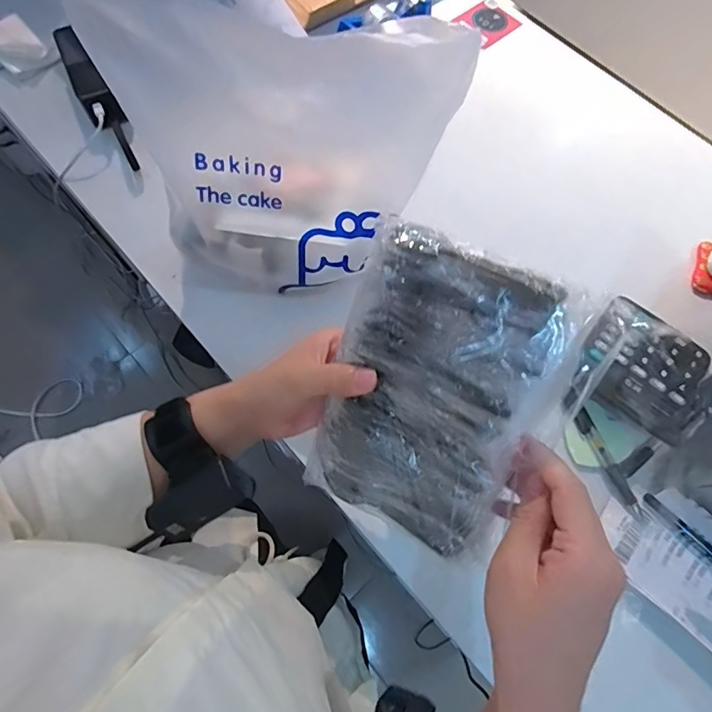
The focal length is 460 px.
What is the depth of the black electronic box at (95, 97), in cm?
56.4
